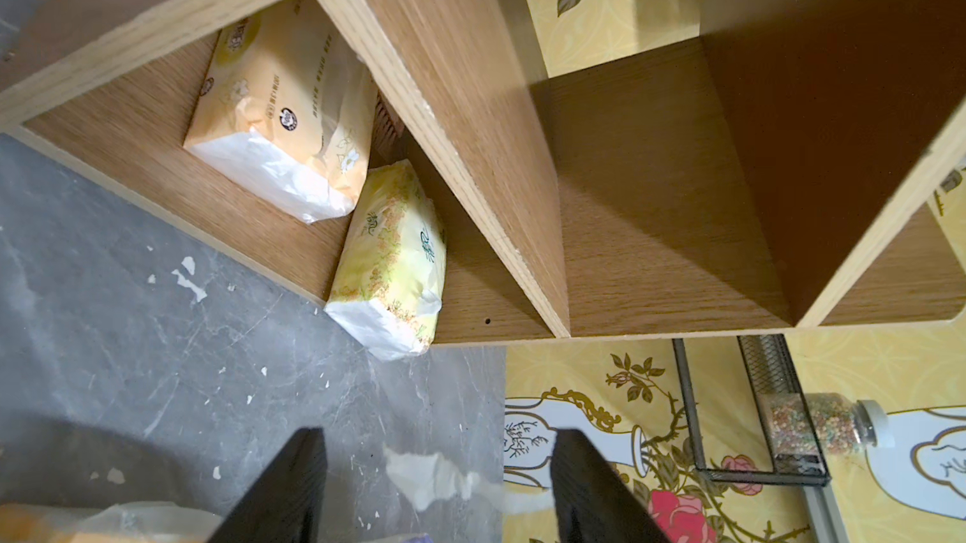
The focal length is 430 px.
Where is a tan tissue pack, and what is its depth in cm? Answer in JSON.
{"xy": [282, 124], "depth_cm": 22.0}
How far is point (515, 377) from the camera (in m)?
0.790
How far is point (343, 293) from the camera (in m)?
0.293
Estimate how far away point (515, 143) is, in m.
0.256
